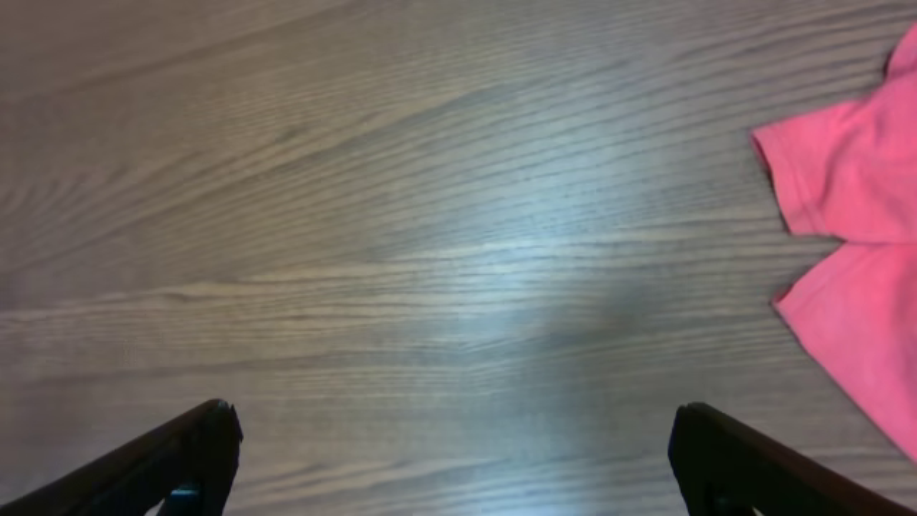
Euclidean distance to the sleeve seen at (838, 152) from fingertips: 33.5 cm.
